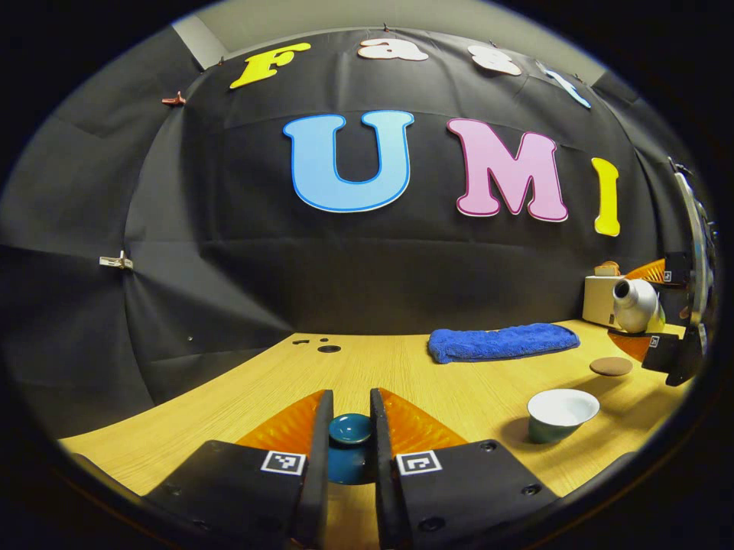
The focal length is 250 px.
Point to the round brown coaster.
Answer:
[611,366]

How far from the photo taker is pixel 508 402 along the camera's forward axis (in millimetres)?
252

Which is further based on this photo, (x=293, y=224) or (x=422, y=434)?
(x=293, y=224)

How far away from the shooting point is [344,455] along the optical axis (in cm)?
8.4

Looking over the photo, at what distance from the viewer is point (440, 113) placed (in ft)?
1.68

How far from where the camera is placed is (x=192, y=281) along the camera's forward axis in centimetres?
50.8

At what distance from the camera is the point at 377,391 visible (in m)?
0.13

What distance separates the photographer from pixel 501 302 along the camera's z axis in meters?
0.62

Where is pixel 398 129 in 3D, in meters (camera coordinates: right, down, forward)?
(0.088, -0.423, 0.522)

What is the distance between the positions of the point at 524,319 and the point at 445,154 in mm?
576

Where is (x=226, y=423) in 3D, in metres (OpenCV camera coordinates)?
(-0.159, 0.196, 0.198)

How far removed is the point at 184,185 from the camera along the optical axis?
1.573 ft

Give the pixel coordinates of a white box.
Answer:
(599, 300)

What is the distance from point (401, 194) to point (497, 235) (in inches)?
11.01

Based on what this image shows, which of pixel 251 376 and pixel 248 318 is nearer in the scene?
pixel 251 376

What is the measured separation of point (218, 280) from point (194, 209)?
233mm

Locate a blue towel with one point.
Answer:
(504,341)

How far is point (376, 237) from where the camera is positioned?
59.0cm

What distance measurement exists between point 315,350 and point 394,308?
239mm

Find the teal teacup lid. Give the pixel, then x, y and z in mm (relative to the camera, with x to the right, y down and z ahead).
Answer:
(350, 429), at (-7, 85, 96)

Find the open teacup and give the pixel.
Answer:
(560, 412)

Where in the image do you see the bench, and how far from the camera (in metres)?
(398, 367), 0.450 metres

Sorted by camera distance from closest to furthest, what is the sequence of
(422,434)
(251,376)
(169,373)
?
(422,434), (251,376), (169,373)
